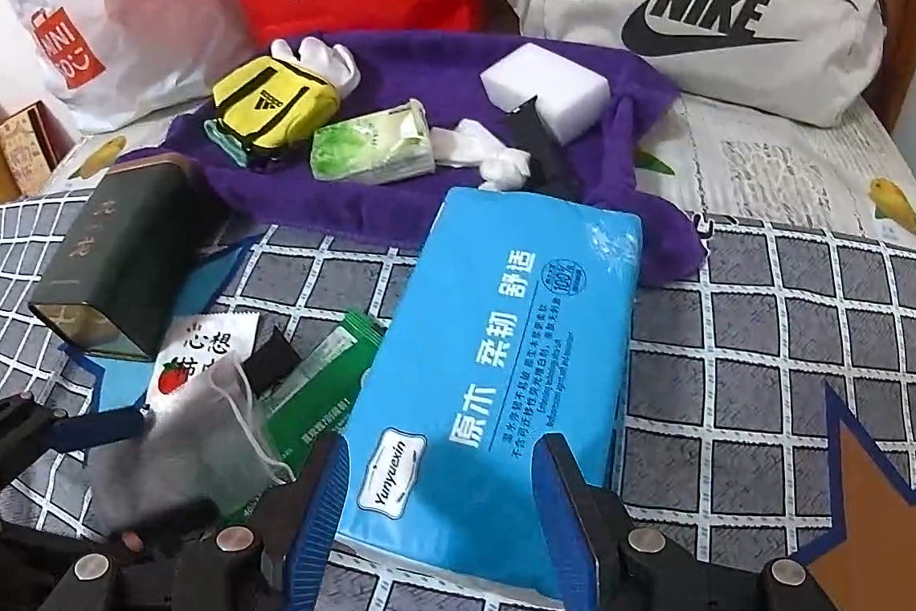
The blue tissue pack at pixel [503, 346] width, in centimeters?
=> 8.5 centimeters.
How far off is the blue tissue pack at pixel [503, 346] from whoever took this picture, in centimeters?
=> 16.4 centimeters.
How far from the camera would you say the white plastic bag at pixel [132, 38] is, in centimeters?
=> 34.7 centimeters.
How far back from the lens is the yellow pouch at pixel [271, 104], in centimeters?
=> 33.6 centimeters.
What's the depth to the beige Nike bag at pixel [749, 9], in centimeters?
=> 26.3 centimeters.
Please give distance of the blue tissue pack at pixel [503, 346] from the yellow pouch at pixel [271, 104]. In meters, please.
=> 0.286 meters.
